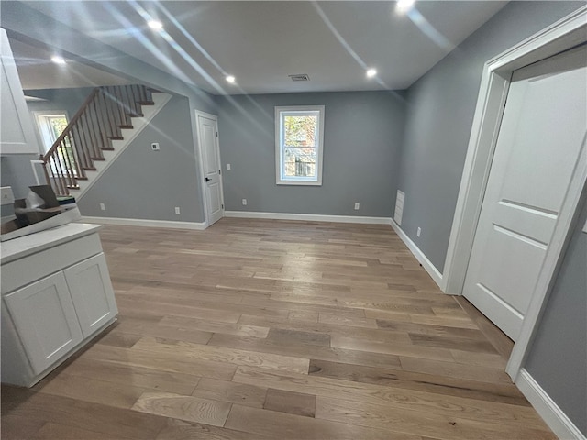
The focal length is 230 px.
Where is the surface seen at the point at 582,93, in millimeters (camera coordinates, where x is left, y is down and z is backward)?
(-1630, -715, -1277)

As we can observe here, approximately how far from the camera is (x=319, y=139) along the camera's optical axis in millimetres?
4461

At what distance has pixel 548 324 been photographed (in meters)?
1.25

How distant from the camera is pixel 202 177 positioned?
13.8 feet

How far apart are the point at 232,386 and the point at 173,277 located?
5.45 feet

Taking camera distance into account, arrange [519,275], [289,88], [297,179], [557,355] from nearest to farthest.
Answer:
[557,355], [519,275], [289,88], [297,179]

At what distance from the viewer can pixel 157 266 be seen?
292cm

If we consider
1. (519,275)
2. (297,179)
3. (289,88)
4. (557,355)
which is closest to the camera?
(557,355)

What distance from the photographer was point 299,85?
380 cm

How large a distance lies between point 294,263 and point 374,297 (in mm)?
1095

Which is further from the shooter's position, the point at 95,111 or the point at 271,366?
the point at 95,111

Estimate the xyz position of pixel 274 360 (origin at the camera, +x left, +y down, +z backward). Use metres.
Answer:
(0.13, 0.99, -1.60)

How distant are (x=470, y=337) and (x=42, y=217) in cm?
333

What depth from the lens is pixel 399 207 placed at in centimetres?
413

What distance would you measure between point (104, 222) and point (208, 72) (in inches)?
144

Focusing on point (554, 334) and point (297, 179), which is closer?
point (554, 334)

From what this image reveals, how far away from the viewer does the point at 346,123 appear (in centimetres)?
432

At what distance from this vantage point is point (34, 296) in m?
1.38

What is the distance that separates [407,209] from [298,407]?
324 centimetres

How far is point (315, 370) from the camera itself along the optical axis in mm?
1523

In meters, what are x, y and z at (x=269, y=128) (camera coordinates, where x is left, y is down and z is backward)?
(0.49, -1.83, -4.56)

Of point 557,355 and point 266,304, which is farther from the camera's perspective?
point 266,304

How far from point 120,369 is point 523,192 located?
310cm
